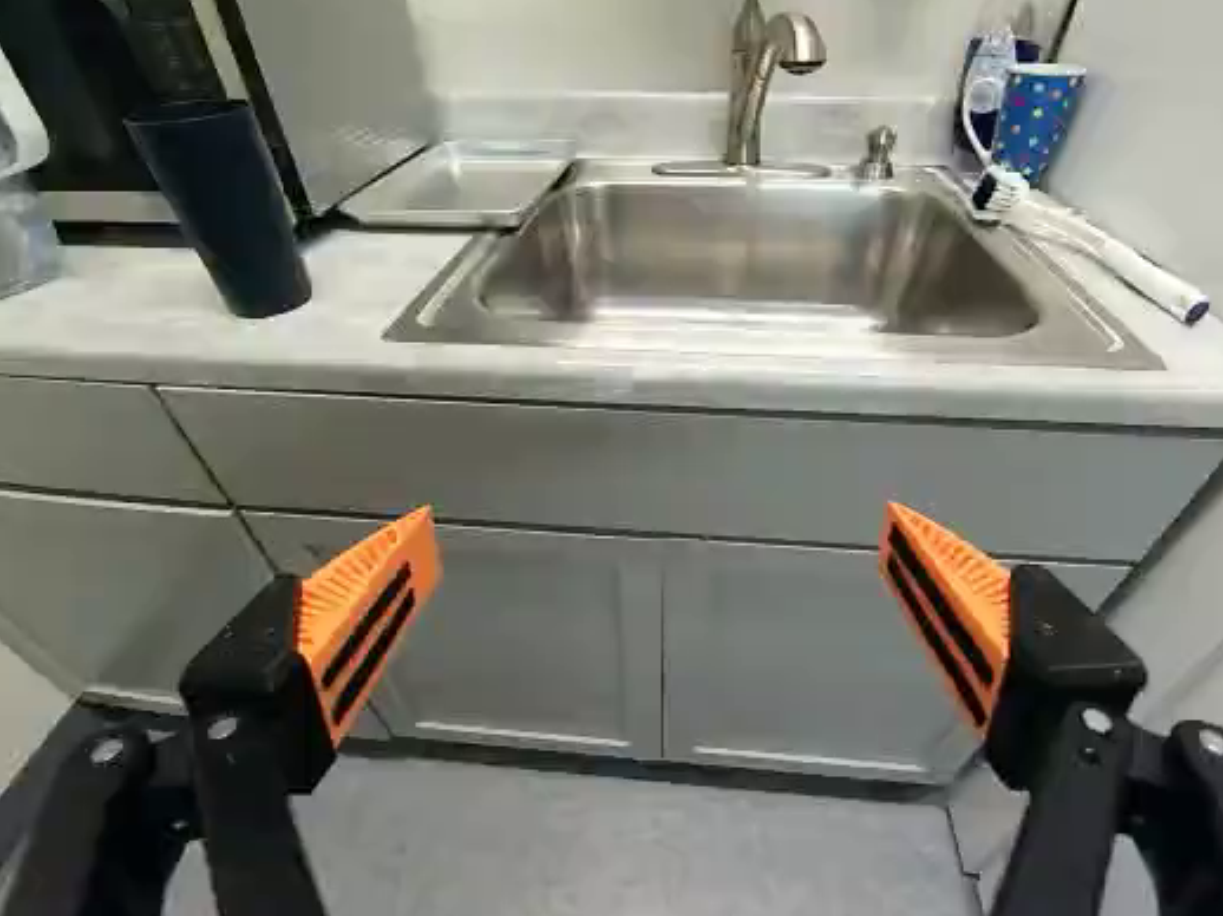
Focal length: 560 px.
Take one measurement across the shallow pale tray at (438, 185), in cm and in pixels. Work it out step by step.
True size ≈ 22.6 cm
Edges: (366, 187), (555, 183)
Size in pixels = √((555 - 366)² + (187 - 183)²) = 189 px
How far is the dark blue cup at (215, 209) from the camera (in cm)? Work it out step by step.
True size ≈ 7.8 cm
Edges: (180, 226), (279, 181)
Size in pixels = √((279 - 180)² + (226 - 181)²) = 109 px
Depth = focal length · true size / size in pixels = 560 · 7.8 / 109 = 40.1 cm
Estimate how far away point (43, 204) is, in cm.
55.0
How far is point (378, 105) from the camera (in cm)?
68.7
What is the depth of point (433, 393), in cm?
44.0
